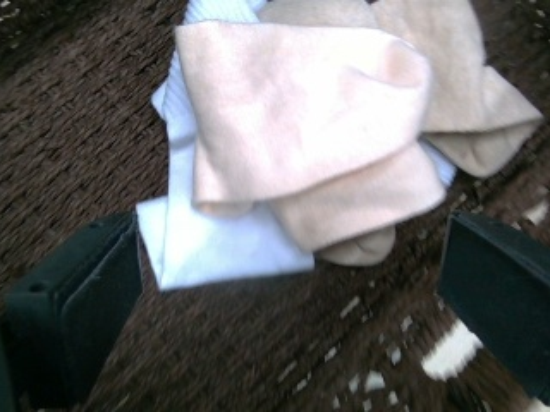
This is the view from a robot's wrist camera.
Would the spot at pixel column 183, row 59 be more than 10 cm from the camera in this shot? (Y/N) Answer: Y
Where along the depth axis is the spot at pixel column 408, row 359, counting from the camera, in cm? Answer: approx. 16.5 cm
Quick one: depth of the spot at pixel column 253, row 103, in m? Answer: approx. 0.180 m
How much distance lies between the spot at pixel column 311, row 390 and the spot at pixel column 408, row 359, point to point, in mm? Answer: approx. 53 mm
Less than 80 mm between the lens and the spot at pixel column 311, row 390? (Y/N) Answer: N
